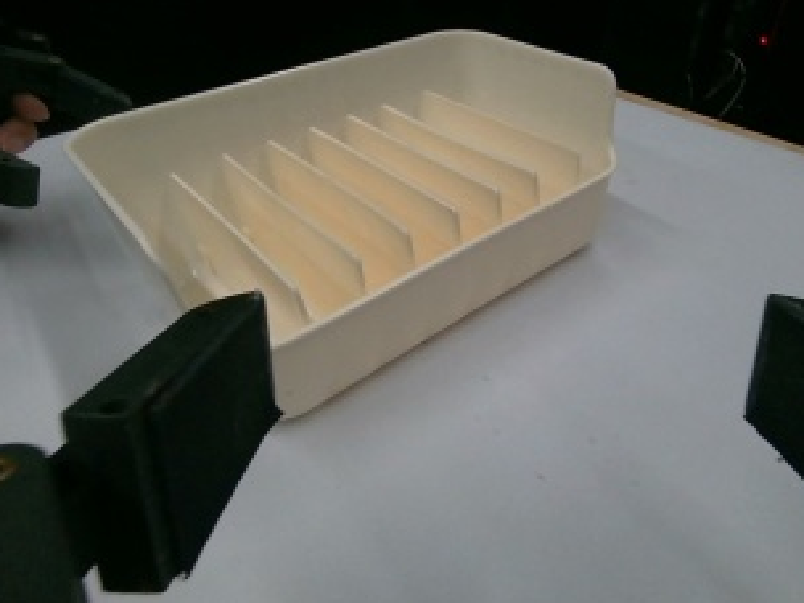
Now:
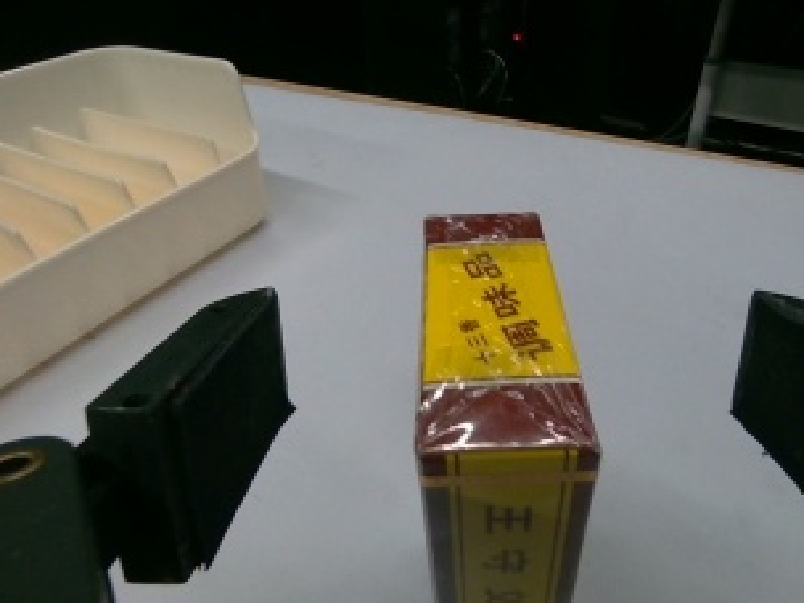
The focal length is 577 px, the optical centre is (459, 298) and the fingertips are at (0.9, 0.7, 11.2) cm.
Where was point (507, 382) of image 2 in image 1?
out of view
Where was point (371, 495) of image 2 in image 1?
out of view
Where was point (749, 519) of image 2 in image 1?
out of view
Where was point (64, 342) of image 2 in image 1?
[408, 346]
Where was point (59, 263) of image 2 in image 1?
[433, 271]
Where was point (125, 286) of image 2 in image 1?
[470, 297]
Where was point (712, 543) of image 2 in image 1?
out of view
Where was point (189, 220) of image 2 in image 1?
[537, 237]
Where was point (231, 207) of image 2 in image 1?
[572, 227]
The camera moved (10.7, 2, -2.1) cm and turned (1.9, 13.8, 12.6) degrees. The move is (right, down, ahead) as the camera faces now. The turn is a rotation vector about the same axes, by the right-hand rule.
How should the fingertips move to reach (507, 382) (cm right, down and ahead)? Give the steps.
Same point in image 1: out of view, so can't triangulate
Depth by eye: about 8.3 cm
Right of the camera = (x - centre x) * depth / focal length = (507 - 459) * 8.3 / 577 = 0.7 cm
Down from the camera = (y - centre y) * depth / focal length = (382 - 298) * 8.3 / 577 = 1.2 cm
Offset = (right, down, depth) - fingertips = (0.7, 1.2, 8.3) - (0.9, 0.7, 11.2) = (-0.2, 0.5, -2.9) cm
Between the fingers? maybe
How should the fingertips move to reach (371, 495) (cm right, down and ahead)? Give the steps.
Same point in image 1: out of view, so can't triangulate
Depth by eye: about 20.7 cm
Right of the camera = (x - centre x) * depth / focal length = (371 - 459) * 20.7 / 577 = -3.2 cm
Down from the camera = (y - centre y) * depth / focal length = (495 - 298) * 20.7 / 577 = 7.1 cm
Offset = (right, down, depth) - fingertips = (-3.2, 7.1, 20.7) - (0.9, 0.7, 11.2) = (-4.1, 6.4, 9.5) cm
Between the fingers? no
